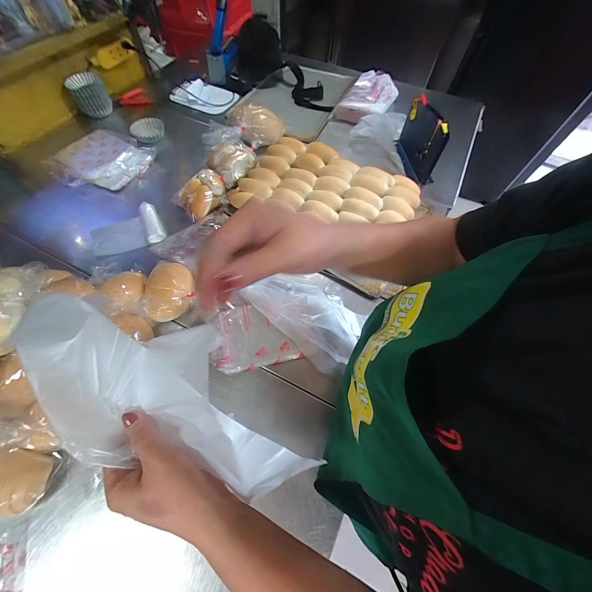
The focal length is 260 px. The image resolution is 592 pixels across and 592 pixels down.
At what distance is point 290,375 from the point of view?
1.640 feet

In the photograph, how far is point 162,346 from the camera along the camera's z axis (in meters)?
0.28

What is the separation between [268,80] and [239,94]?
0.377 ft

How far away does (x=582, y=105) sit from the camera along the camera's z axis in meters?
1.20

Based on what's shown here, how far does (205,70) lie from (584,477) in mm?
1314

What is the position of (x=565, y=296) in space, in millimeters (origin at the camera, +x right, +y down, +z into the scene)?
(166, 0, 160)

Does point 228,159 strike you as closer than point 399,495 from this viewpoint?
No

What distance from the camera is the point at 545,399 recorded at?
0.14 metres

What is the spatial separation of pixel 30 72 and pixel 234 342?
975mm

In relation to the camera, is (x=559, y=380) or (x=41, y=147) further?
(x=41, y=147)

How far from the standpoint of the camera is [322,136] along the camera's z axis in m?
0.87

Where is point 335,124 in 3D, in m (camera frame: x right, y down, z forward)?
(0.131, -0.566, 0.860)

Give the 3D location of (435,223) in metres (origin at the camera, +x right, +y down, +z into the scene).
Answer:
(0.165, -0.086, 0.308)

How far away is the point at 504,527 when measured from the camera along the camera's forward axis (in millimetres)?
132

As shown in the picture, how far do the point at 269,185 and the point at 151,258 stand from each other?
33.1 centimetres

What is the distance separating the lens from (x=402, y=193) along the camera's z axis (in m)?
0.64

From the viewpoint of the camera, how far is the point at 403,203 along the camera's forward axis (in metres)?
0.62

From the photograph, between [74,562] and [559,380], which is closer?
[559,380]

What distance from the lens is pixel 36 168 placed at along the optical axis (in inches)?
32.50

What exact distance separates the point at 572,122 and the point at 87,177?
204.9cm

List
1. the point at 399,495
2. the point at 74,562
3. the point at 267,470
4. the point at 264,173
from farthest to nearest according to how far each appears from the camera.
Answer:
the point at 264,173 > the point at 74,562 > the point at 267,470 > the point at 399,495

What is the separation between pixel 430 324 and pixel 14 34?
116.5 centimetres

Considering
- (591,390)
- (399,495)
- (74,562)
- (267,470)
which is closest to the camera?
(591,390)
